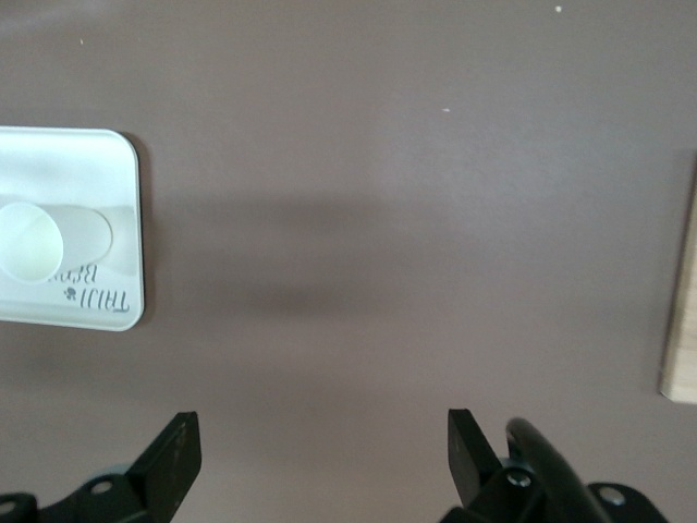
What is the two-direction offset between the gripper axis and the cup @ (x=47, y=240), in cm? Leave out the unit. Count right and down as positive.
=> -29.6, -5.2
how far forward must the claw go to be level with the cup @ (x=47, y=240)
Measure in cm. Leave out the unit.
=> 27.2
